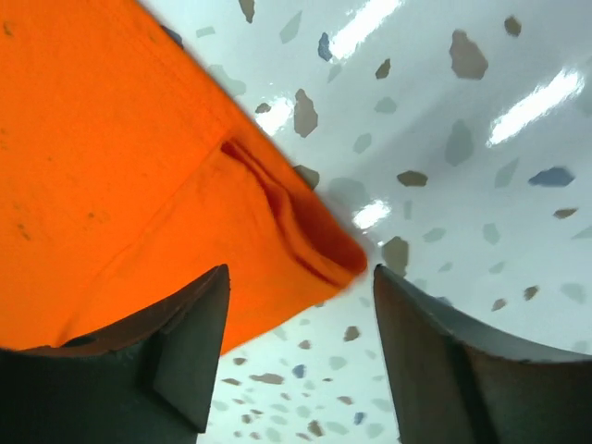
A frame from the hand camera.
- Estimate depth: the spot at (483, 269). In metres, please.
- Roughly 0.184 m
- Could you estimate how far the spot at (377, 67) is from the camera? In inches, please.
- Roughly 6.2 in
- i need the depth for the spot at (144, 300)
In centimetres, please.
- Roughly 29.0 cm
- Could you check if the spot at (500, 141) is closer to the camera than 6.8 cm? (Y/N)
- N
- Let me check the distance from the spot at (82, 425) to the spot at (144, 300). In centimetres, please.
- Roughly 25.3 cm
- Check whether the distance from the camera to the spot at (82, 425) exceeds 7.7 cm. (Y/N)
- N
